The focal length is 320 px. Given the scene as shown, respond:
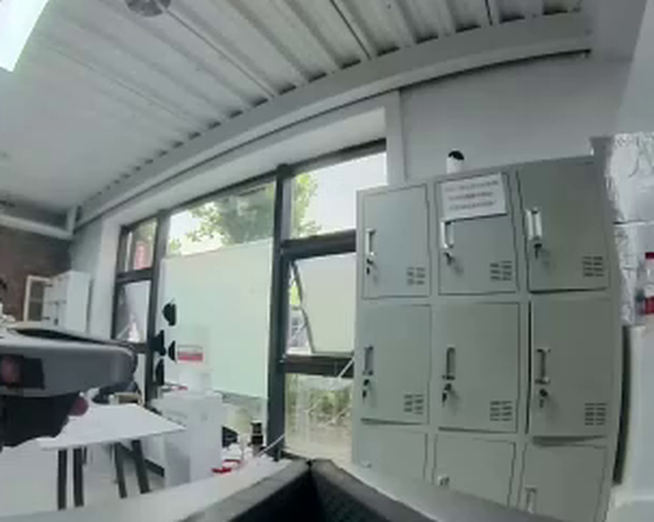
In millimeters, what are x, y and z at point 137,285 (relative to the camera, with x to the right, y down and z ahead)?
(-2312, 261, 3609)

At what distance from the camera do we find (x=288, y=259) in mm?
2422

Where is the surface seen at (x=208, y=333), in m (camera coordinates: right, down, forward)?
(-0.818, 0.488, 2.116)

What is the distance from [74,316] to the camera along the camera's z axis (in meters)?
3.249

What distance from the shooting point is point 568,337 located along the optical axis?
0.856 meters

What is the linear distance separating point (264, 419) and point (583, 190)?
2.362m

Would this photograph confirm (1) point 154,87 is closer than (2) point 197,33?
No

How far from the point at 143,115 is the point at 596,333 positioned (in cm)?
310.2

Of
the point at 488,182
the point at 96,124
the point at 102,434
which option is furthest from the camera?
the point at 96,124

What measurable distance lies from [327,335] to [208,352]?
83.0 centimetres

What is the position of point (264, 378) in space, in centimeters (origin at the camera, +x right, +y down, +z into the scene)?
(-47.9, 89.7, 235.5)

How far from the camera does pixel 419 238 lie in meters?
1.183

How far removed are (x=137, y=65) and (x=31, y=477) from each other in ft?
10.944

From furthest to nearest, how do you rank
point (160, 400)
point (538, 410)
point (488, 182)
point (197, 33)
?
1. point (160, 400)
2. point (197, 33)
3. point (488, 182)
4. point (538, 410)

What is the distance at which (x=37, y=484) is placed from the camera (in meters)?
1.688

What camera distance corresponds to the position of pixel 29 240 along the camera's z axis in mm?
3620

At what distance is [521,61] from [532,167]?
1016 millimetres

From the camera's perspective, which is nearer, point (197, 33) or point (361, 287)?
point (361, 287)

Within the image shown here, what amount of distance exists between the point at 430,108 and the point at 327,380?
1.837 meters

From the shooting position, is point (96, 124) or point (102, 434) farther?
point (96, 124)

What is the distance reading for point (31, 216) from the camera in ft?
11.928

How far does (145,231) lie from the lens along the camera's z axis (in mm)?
3742

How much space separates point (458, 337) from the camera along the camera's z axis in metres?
1.033
